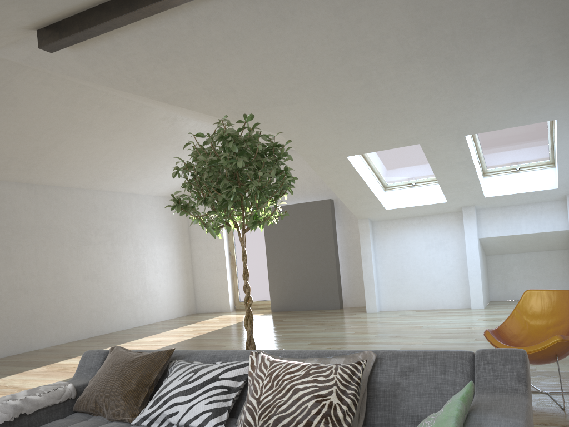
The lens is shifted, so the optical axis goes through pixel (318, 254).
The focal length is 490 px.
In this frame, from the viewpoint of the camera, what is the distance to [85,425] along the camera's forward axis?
244 centimetres

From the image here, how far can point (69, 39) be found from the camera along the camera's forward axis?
4.85m

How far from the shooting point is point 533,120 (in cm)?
591

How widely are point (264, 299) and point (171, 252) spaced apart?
2380 mm

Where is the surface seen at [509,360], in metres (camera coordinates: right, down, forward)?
(0.77, 0.43, 1.98)

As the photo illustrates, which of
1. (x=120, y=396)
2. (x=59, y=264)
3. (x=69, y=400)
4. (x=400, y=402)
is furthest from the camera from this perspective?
(x=59, y=264)

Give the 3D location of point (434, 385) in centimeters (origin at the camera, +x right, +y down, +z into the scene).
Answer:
(48, 55, 206)

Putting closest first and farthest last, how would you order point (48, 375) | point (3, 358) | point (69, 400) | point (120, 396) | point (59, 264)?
point (120, 396), point (69, 400), point (48, 375), point (3, 358), point (59, 264)

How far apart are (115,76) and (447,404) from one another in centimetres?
548

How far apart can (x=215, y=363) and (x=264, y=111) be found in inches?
168

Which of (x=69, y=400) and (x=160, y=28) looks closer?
(x=69, y=400)

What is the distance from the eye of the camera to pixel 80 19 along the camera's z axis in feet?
15.5

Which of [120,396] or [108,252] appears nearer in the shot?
[120,396]

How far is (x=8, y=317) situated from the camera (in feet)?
25.5

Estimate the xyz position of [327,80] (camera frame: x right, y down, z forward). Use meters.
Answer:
(0.09, -1.93, 5.48)

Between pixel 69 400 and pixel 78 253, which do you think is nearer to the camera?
pixel 69 400

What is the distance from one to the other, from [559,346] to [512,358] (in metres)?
1.47

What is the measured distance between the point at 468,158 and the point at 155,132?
5202mm

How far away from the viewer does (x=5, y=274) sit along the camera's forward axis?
7.78m

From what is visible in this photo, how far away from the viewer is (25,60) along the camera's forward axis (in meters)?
5.50

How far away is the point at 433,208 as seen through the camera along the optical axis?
8383mm

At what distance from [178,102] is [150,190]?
4.93m

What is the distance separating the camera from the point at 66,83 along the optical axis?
6419 mm
